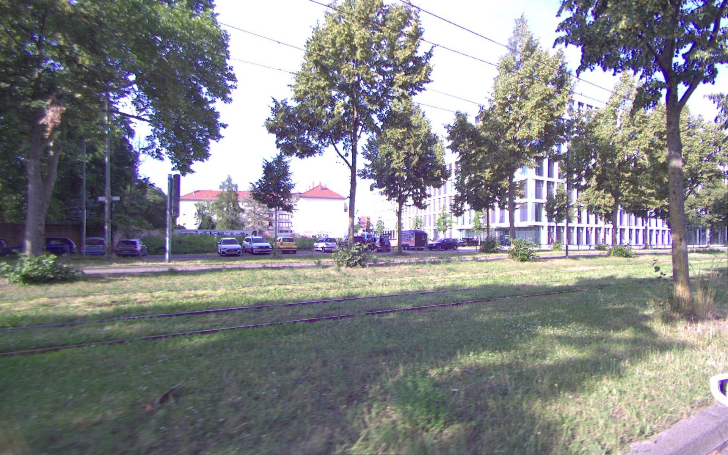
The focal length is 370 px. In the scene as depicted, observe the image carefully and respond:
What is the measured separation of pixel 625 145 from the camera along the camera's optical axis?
2325 cm

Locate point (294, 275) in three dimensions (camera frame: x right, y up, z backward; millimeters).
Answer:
(-2177, -1315, -11174)

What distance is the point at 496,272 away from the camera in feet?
41.0

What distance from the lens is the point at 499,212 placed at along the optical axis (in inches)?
2510

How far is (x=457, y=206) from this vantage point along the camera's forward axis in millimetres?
34737

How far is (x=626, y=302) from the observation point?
7.09 m

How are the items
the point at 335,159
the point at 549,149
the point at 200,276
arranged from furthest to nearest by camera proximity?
the point at 549,149 → the point at 335,159 → the point at 200,276

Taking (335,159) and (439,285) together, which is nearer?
(439,285)

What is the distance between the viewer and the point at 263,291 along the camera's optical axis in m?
8.39

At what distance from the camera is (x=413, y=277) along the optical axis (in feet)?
37.4

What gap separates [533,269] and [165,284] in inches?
490

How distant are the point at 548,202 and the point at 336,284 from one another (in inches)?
1411

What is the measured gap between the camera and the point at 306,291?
28.2 feet

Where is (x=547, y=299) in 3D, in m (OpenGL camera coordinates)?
(3.72, -1.38, -7.69)

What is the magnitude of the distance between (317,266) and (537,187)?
53.4m

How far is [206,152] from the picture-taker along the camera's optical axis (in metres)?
29.1

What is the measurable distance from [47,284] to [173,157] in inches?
729

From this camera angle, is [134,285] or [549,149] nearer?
[134,285]

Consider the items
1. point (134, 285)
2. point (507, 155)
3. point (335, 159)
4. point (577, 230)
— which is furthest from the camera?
point (577, 230)

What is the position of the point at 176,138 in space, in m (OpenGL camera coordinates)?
(-12.67, 5.84, -24.84)

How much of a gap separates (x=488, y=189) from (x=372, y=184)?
11.4 meters

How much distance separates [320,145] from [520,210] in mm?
51423
